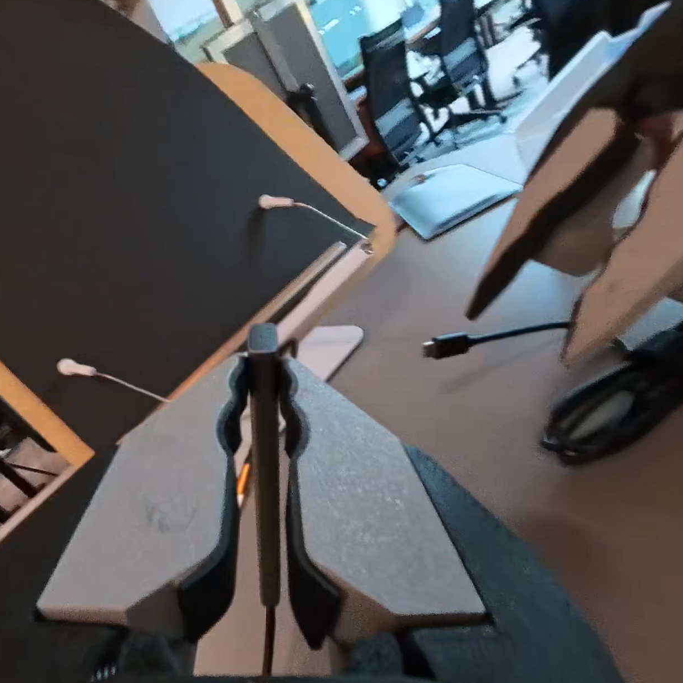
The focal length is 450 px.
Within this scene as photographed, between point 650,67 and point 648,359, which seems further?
point 648,359

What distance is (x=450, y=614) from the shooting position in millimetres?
63

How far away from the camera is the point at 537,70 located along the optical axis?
4.701 metres

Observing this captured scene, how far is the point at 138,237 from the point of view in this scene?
1.050ft

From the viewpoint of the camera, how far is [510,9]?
5763mm

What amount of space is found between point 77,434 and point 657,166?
0.331 metres

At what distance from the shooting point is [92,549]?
6.3 centimetres

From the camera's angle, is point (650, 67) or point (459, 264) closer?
point (650, 67)

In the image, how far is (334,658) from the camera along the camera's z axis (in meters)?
0.196

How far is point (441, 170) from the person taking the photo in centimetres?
74.6

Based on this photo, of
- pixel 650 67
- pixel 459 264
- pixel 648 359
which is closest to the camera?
pixel 650 67

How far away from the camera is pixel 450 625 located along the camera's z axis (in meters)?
0.062

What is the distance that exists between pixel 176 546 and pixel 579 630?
0.060 m

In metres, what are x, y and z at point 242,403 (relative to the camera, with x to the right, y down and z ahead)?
(-0.028, 0.018, 0.119)

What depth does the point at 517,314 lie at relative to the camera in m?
0.378

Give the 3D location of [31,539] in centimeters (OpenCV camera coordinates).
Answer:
(-5.1, 3.3, 6.3)

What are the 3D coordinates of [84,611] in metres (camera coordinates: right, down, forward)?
(-0.036, 0.038, 0.054)

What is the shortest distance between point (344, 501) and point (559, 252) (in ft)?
0.697

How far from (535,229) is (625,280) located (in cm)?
5.7

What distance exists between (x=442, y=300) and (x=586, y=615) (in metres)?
0.300

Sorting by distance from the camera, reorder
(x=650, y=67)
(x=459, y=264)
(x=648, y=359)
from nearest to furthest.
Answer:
(x=650, y=67) < (x=648, y=359) < (x=459, y=264)

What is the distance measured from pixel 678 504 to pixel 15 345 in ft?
1.167
